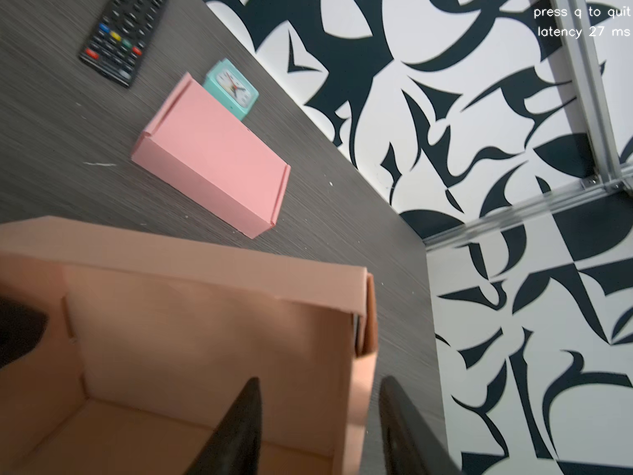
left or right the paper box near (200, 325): Left
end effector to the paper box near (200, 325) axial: 4 centimetres
